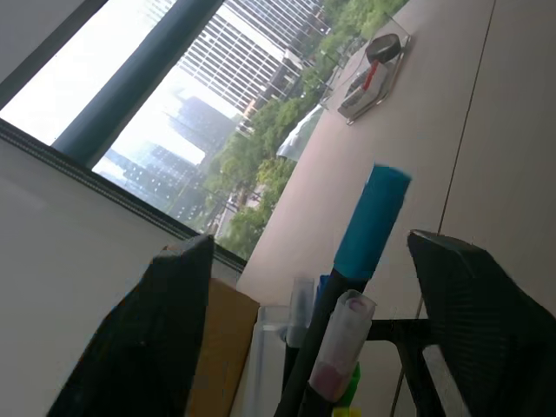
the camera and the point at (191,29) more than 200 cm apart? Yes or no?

No

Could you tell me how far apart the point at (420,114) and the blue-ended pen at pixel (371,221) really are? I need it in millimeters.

Approximately 296 mm

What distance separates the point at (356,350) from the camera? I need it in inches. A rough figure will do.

Approximately 4 in

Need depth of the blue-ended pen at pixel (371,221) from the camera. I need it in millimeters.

Approximately 97 mm

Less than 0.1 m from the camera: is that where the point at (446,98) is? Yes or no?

No

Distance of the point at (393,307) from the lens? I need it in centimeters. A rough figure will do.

Approximately 22 cm

